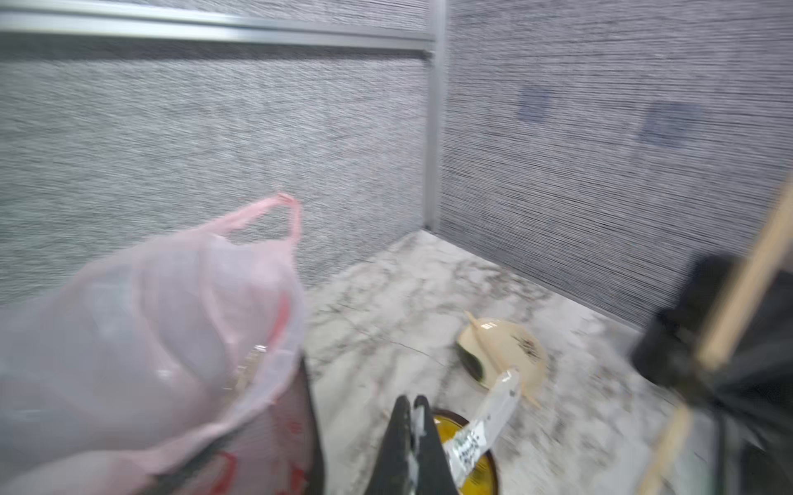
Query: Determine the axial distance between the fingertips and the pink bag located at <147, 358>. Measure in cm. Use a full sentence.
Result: The approach depth from the fingertips to the pink bag located at <147, 358> is about 11.4 centimeters.
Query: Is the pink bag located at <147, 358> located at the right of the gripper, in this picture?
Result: no
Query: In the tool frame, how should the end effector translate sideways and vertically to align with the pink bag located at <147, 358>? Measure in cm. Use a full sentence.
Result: The in-plane displacement from the gripper axis to the pink bag located at <147, 358> amounts to 22.5 centimeters to the left and 9.8 centimeters down.
